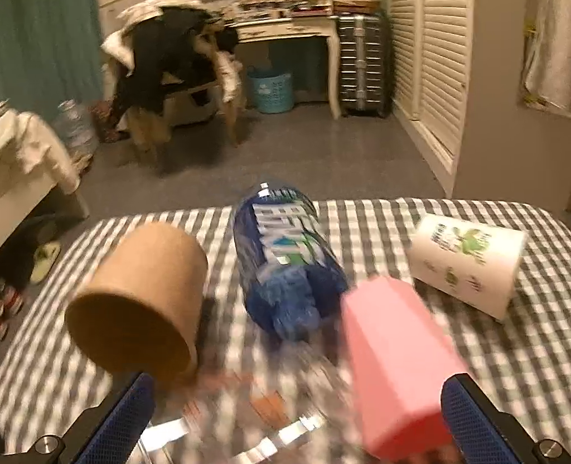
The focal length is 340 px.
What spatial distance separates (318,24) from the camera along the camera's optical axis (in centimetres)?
187.9

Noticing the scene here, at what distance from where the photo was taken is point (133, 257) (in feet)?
0.643

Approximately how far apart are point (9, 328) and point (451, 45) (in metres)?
2.038

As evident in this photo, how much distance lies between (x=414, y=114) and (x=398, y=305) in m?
1.925

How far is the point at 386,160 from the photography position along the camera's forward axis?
5.451 feet

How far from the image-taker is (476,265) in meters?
0.205

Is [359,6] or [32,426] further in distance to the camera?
[359,6]

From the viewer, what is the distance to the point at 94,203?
1626 millimetres

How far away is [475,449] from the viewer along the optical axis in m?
0.070

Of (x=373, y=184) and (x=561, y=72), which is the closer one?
(x=561, y=72)

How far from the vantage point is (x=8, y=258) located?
125.8 cm

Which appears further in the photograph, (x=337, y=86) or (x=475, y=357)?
(x=337, y=86)

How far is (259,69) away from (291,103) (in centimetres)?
38.9

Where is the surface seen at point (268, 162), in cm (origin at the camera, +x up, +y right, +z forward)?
(36.0, -8.9, 175.7)

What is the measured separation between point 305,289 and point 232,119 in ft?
6.246

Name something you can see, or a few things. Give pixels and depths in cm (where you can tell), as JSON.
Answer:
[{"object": "clear glass cup", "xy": [243, 417]}, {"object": "pink faceted cup", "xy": [392, 371], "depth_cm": 14.5}, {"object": "white printed cup", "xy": [467, 262], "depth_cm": 21.1}, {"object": "blue bottle", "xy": [283, 262], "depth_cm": 19.8}, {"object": "brown paper cup", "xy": [141, 298], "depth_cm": 16.6}]

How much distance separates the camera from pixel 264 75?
2.339 m

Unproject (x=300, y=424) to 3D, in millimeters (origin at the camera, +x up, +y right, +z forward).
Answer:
(-113, 8, 179)
